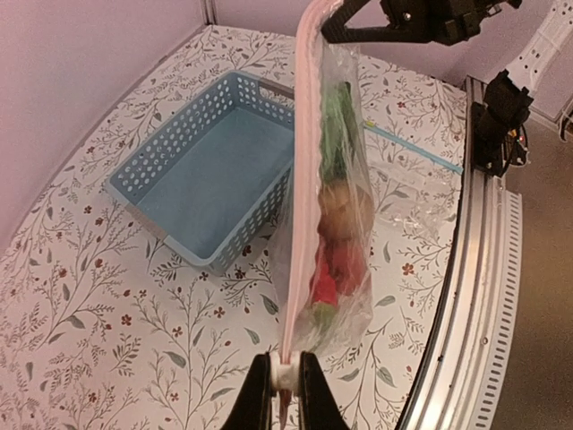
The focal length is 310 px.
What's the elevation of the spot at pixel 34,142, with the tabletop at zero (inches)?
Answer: Approx. 3.1 inches
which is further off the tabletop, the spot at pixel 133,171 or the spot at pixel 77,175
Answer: The spot at pixel 133,171
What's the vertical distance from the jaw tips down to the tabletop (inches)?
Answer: Approx. 11.1 inches
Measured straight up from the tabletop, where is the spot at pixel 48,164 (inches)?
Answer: Approx. 0.8 inches
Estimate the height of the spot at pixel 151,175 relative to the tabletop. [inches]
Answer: Approx. 1.0 inches
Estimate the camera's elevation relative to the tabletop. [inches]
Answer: Approx. 15.3 inches
